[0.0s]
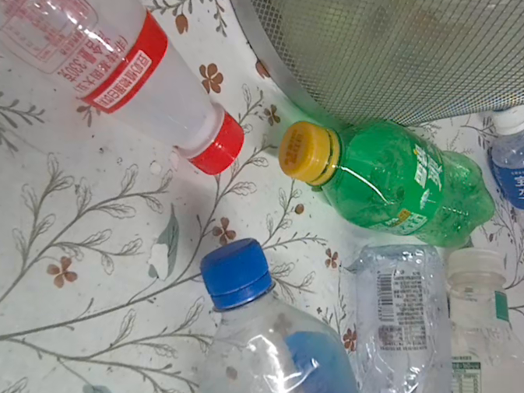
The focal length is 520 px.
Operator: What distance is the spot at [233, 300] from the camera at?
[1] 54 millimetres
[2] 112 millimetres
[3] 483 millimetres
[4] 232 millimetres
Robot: 4
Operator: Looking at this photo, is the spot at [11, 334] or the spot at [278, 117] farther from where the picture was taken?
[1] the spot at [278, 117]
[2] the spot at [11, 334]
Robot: 1
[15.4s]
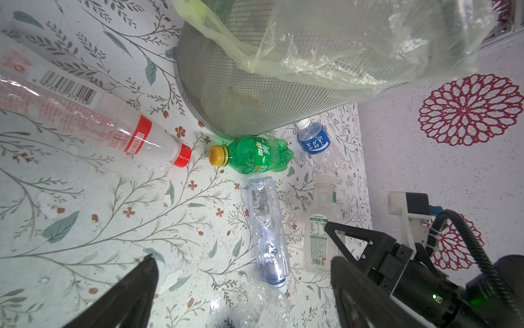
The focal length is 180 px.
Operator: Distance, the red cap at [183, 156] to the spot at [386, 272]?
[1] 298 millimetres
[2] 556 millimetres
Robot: 1
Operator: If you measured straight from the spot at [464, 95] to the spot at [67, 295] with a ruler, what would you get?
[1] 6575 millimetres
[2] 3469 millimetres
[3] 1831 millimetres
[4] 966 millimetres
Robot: 4
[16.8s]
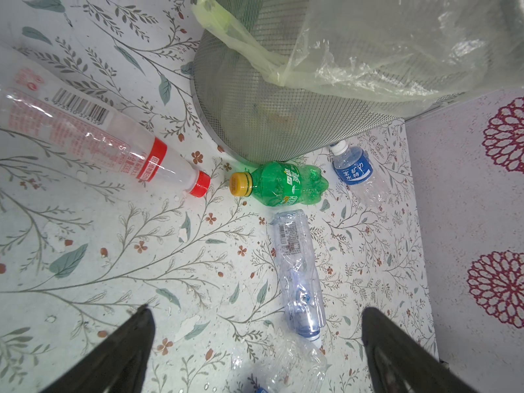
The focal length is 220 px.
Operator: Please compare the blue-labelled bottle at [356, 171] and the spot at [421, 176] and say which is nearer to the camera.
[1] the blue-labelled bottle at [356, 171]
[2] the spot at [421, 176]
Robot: 1
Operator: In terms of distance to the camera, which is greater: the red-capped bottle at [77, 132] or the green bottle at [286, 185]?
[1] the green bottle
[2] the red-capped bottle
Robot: 1
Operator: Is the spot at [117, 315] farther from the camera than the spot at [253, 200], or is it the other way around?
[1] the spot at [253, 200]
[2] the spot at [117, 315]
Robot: 1
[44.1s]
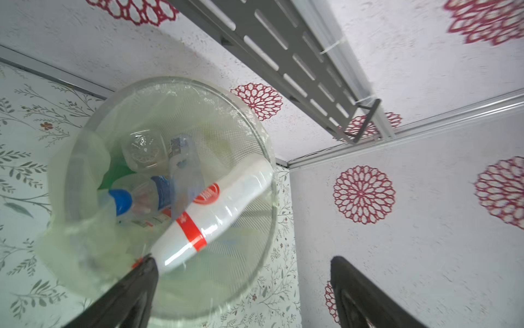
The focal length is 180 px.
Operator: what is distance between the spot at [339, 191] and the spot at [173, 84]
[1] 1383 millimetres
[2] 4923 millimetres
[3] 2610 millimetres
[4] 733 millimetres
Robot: 4
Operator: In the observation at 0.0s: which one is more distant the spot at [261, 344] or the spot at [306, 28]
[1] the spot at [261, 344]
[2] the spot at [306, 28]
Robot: 2
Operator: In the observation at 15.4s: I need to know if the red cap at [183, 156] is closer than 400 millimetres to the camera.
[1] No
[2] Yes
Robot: 2
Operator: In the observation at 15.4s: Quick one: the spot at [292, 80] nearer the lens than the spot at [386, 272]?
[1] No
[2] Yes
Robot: 2
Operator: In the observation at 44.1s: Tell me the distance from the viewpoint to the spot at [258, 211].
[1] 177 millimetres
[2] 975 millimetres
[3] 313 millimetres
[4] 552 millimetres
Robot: 3
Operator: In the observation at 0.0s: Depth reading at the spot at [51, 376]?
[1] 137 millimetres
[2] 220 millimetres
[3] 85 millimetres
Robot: 2
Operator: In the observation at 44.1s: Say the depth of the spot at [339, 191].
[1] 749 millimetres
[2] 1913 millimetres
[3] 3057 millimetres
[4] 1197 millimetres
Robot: 1
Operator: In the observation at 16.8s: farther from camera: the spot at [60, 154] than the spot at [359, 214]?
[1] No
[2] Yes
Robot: 1
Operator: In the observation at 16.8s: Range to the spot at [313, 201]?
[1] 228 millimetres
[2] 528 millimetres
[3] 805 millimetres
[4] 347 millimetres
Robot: 4
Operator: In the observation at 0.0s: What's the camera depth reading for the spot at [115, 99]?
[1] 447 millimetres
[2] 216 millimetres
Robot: 2
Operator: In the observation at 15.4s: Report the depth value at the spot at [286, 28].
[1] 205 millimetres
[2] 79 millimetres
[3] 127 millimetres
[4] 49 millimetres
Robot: 3
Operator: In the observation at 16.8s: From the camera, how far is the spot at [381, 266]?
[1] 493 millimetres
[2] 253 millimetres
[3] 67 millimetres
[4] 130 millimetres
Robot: 1
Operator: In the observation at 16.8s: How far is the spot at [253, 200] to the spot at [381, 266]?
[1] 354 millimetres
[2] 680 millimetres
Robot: 1
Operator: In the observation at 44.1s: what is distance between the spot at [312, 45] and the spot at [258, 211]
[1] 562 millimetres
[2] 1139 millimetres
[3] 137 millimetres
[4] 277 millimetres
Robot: 4
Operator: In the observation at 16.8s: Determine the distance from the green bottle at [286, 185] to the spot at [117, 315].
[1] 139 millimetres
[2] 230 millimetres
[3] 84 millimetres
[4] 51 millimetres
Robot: 2
